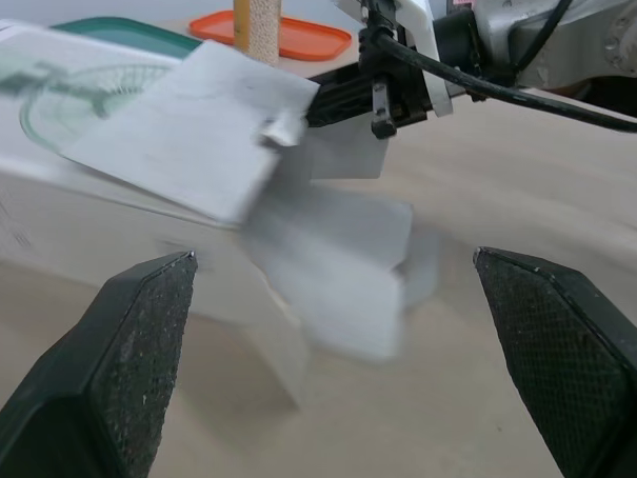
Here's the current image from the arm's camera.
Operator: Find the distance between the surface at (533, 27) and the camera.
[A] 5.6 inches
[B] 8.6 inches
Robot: B
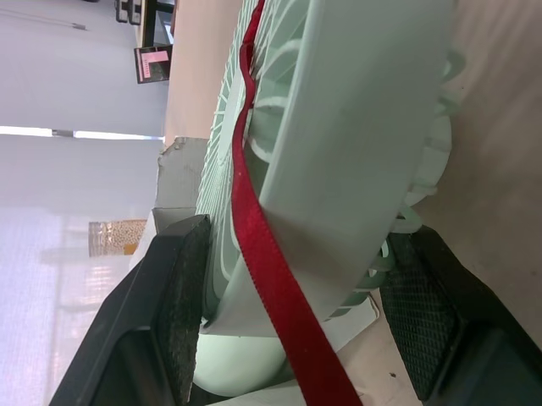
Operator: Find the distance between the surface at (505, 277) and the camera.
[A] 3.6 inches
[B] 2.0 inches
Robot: A
